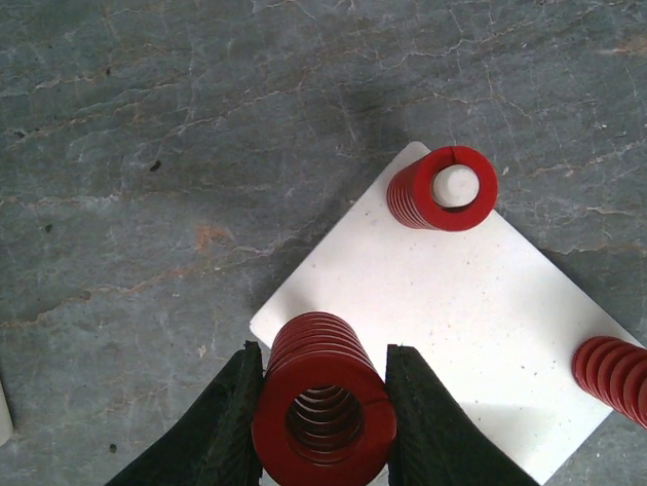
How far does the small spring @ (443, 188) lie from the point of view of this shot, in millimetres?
It's about 131 millimetres away.
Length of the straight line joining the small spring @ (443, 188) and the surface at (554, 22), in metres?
About 0.139 metres apart.
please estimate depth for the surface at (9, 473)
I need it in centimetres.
21.6 centimetres.
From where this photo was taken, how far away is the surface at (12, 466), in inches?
It's roughly 8.5 inches from the lens.
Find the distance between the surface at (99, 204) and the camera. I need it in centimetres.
Approximately 20.9 centimetres.
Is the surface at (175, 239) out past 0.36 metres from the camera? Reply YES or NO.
NO
